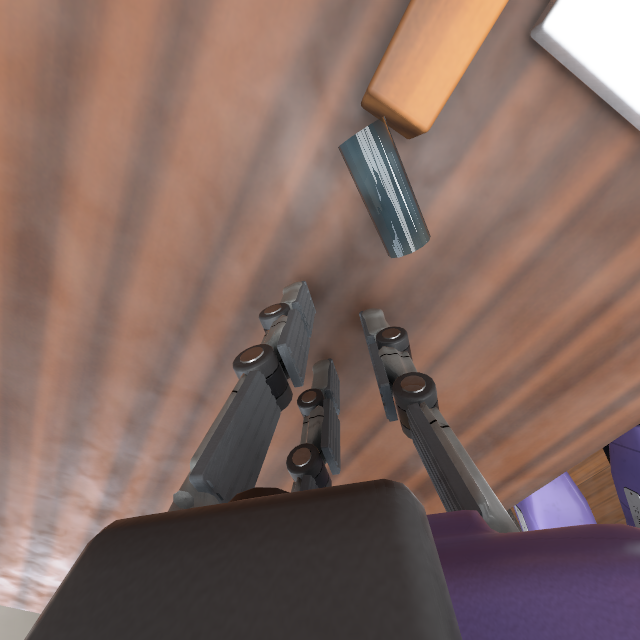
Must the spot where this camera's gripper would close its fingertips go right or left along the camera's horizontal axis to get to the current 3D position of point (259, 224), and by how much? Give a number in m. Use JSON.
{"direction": "left", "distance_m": 0.046}

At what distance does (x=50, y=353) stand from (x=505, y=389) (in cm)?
31.8

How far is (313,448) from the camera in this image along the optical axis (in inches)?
4.80

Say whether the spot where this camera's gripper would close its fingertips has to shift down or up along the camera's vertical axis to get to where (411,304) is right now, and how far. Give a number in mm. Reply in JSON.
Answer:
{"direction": "up", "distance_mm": 25}

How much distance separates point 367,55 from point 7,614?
2.411 metres

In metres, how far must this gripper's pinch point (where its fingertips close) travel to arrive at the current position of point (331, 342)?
0.032

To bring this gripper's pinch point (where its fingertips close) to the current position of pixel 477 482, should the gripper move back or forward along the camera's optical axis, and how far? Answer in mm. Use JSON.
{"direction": "back", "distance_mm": 81}

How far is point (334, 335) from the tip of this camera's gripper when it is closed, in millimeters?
30

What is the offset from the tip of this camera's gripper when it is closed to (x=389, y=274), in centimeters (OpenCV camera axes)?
(2.6, -4.2, 0.9)

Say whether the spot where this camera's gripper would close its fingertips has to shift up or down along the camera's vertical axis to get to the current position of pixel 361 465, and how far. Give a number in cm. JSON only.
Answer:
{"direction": "down", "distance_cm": 10.8}

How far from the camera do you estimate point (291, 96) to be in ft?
0.412

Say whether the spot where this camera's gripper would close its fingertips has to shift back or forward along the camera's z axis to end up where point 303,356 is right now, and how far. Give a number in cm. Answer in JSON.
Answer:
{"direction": "back", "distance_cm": 3.6}

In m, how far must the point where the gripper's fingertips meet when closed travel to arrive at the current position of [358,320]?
0.030

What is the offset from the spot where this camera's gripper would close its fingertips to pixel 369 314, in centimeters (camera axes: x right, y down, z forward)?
(1.4, -1.9, 0.2)

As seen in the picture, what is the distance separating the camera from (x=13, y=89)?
0.127 metres

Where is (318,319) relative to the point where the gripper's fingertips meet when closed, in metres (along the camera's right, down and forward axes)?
(-0.014, -0.016, 0.024)

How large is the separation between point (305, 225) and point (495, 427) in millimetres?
205

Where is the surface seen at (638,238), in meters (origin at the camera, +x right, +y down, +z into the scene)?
(0.169, -0.043, 0.149)

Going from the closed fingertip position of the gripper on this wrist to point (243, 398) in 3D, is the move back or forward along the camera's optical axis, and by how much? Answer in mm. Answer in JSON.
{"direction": "back", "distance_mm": 74}

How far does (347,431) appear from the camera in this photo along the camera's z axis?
0.222 m
